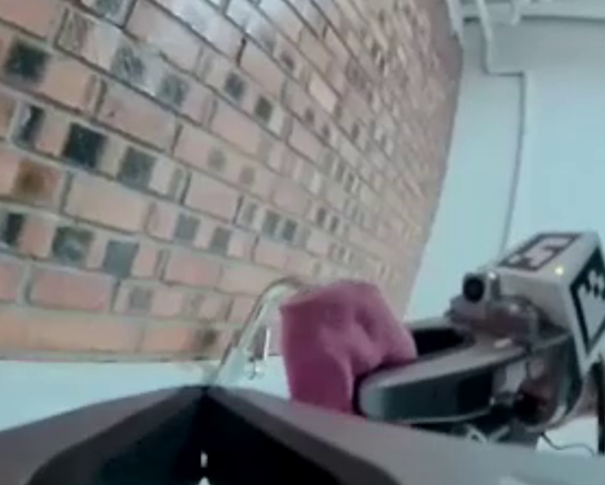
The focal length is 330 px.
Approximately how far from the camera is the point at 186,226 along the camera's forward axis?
48.3 centimetres

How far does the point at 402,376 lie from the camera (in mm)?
175

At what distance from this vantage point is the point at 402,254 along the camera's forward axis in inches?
57.32

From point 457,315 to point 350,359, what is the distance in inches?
4.63

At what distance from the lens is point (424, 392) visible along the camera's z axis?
17.3cm

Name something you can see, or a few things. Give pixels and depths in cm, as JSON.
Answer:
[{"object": "cloth", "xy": [343, 335], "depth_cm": 18.1}]

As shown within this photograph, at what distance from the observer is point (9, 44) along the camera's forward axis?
8.59 inches

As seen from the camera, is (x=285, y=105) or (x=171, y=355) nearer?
(x=171, y=355)

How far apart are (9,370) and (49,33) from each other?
0.413m

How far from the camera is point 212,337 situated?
600 mm

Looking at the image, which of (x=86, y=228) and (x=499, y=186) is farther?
(x=499, y=186)

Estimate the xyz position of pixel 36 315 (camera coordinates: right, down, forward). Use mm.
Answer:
(-320, 97, 314)

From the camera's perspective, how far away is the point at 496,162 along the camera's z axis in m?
1.710

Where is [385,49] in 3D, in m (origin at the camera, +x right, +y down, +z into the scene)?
(0.271, -0.558, 0.926)

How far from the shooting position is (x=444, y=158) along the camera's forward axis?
1.740 metres

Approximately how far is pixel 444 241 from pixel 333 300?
1.735 m

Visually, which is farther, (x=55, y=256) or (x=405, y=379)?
(x=55, y=256)

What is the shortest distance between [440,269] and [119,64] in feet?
5.669
